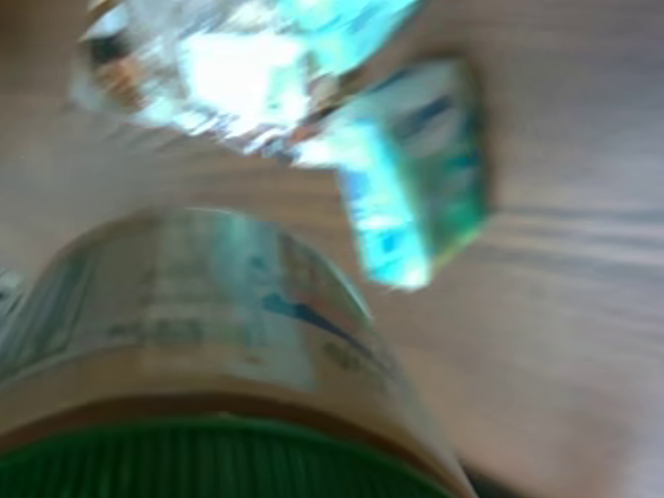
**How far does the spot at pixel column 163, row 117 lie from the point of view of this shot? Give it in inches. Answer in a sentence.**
The image puts the spot at pixel column 163, row 117 at a depth of 12.3 in.

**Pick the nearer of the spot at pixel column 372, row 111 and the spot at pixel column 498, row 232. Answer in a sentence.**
In the comparison between the spot at pixel column 372, row 111 and the spot at pixel column 498, row 232, the closer to the camera is the spot at pixel column 372, row 111.

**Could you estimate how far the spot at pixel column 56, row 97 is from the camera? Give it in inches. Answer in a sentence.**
The z-distance from the camera to the spot at pixel column 56, row 97 is 16.9 in.

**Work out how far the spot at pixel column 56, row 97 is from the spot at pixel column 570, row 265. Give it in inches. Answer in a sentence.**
In the real scene, the spot at pixel column 56, row 97 and the spot at pixel column 570, row 265 are separated by 13.6 in, point to point.

